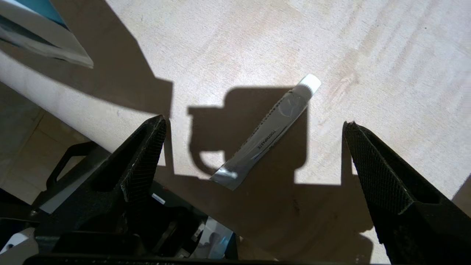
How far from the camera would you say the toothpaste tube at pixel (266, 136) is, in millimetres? 118
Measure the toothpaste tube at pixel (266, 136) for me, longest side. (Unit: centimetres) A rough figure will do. 8
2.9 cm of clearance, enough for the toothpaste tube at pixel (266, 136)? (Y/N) Y
